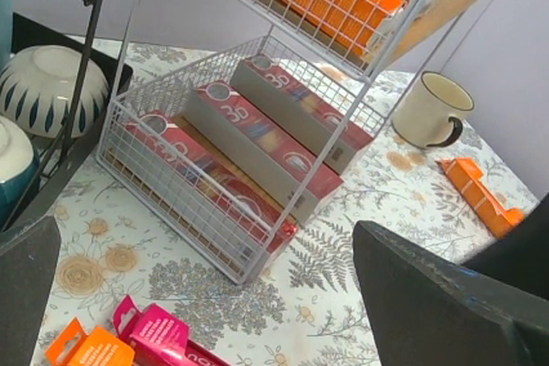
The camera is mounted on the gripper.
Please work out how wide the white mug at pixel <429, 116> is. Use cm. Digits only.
9.7
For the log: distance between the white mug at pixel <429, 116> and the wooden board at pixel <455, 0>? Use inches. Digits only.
11.7
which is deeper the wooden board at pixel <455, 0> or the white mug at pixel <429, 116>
white mug
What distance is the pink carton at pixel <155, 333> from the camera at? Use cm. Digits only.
37.6
